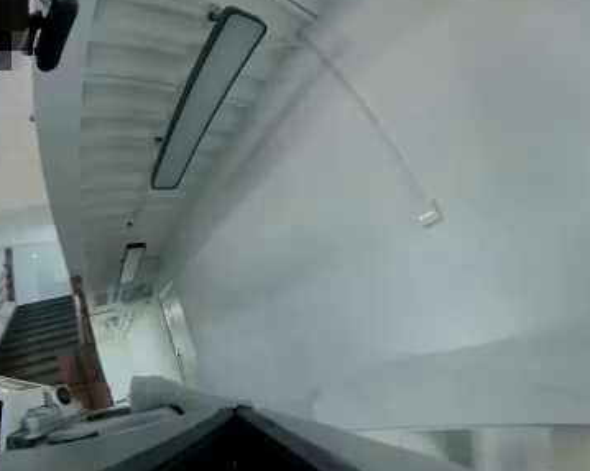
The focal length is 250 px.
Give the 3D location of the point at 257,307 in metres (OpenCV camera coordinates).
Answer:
(-0.282, 0.557, 1.840)

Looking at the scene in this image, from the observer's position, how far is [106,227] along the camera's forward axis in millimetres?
2075

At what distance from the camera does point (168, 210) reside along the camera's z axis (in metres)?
2.396

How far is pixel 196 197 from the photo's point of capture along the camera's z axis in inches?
92.35

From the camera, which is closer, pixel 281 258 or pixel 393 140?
pixel 393 140

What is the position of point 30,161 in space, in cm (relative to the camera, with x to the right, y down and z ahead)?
(-369.0, -130.5, 234.5)

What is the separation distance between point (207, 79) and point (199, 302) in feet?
7.186

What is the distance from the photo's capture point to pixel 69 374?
1.951ft

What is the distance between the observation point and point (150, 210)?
2.239 meters

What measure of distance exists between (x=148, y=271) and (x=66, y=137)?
2.726 m

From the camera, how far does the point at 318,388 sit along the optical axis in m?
1.464

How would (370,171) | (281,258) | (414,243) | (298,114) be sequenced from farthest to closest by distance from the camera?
(281,258)
(298,114)
(370,171)
(414,243)

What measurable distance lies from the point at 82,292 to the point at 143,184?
151.4cm

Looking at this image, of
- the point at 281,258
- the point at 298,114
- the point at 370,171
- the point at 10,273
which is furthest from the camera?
the point at 10,273

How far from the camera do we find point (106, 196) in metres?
1.741

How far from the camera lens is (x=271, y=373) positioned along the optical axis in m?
1.770

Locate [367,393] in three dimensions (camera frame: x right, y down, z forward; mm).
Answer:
(315, 610, 873)

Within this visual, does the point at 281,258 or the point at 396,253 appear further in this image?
the point at 281,258

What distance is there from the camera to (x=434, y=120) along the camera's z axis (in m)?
0.993

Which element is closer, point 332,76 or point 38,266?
point 332,76

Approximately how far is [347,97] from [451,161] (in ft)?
1.956

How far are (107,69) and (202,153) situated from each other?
3.258 feet

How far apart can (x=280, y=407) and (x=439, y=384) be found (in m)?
1.464
